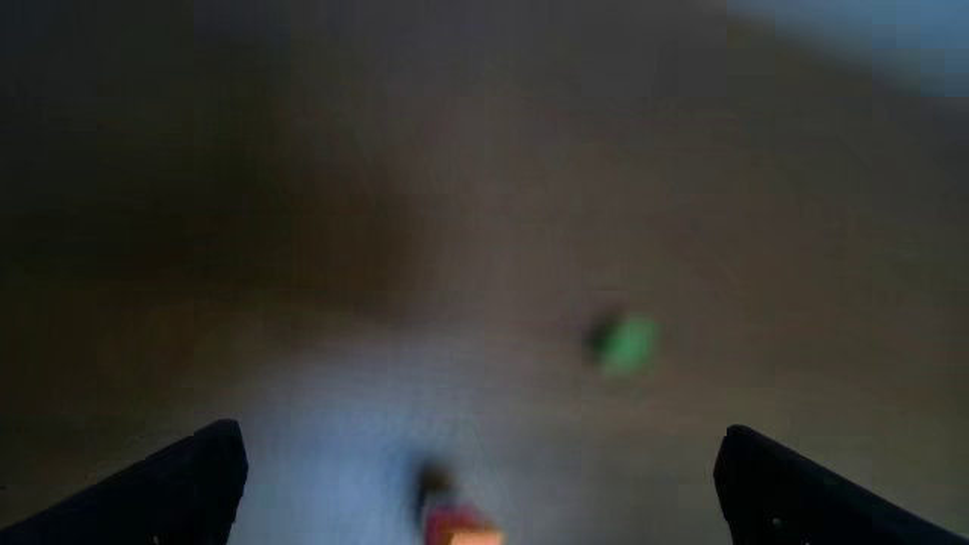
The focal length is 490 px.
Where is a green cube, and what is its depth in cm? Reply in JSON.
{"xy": [624, 341], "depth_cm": 40.6}
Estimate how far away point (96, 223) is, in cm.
29.6
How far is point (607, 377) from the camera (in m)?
0.39
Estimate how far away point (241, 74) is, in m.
0.34
